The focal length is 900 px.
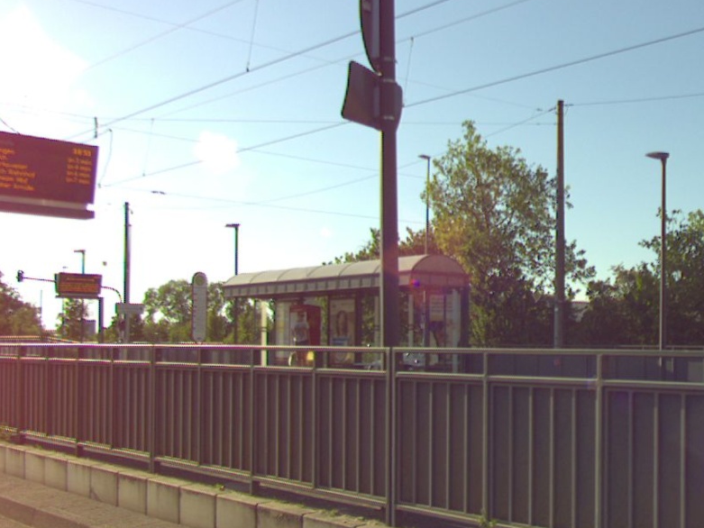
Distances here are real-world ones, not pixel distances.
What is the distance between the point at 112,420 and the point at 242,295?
18.1 meters

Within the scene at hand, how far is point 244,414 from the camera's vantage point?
6023 millimetres

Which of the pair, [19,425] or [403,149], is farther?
[19,425]

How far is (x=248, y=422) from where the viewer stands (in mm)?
5988

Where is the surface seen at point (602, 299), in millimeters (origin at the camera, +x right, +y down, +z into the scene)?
(10521, 1410, 36637)

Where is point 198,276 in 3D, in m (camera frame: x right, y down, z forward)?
(-4.91, 0.44, 31.07)

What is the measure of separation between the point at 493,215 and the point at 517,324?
7145 mm

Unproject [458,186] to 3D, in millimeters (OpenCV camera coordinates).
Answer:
(4942, -3464, 41015)

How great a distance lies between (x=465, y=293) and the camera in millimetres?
21231

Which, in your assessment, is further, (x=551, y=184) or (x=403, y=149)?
(x=551, y=184)

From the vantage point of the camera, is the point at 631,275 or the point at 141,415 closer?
the point at 141,415

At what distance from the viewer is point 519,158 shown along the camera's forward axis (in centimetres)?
4356

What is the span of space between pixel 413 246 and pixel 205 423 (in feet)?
133

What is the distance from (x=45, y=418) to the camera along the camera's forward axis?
876cm

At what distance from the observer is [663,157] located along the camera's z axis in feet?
54.9

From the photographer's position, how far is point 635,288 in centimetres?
4295

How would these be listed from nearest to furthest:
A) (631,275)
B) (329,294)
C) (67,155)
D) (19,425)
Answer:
1. (19,425)
2. (67,155)
3. (329,294)
4. (631,275)

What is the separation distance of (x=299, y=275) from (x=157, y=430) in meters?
17.2

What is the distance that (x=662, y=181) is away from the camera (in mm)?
16785

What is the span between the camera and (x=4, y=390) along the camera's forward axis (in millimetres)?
9648

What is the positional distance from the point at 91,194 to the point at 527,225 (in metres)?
29.2

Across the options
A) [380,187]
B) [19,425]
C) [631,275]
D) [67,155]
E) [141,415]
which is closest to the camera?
[380,187]

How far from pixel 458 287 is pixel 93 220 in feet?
33.4
